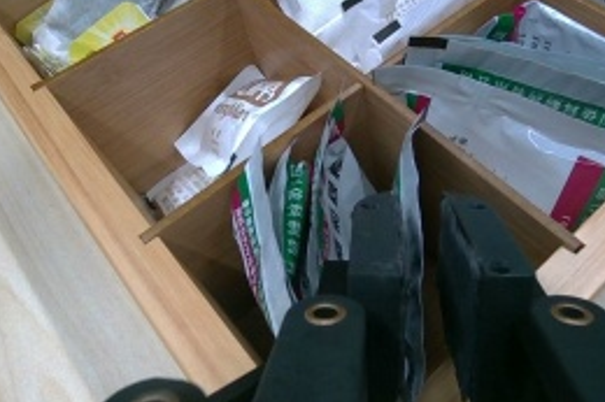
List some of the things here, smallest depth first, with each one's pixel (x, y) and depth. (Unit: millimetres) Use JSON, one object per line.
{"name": "white paper packet", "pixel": [252, 212], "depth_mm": 117}
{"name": "white paper packet", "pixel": [338, 180], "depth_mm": 145}
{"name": "white paper packet", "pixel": [252, 108], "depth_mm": 162}
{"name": "yellow packet", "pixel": [129, 17], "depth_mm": 181}
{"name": "yellow packet", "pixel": [24, 31], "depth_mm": 196}

